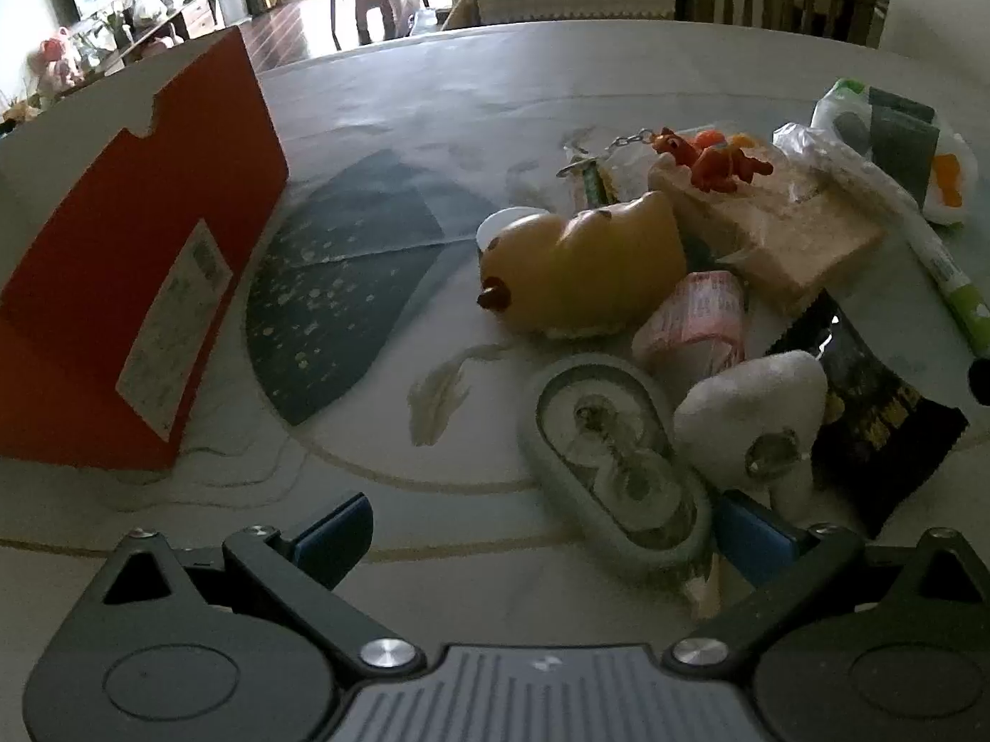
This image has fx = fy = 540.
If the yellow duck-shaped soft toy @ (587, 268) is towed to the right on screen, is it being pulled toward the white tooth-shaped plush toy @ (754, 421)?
yes
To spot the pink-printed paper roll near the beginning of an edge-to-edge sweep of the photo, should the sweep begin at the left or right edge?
right
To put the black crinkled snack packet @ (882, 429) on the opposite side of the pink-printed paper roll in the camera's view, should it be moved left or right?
left
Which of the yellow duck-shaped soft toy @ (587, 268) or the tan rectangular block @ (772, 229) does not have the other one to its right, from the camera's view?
the tan rectangular block
